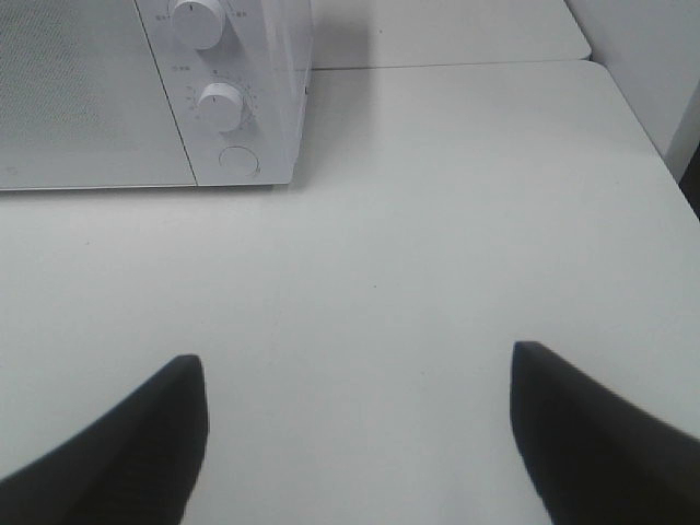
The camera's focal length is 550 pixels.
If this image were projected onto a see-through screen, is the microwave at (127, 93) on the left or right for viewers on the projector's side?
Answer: Left.
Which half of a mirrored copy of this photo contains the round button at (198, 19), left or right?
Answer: Right.
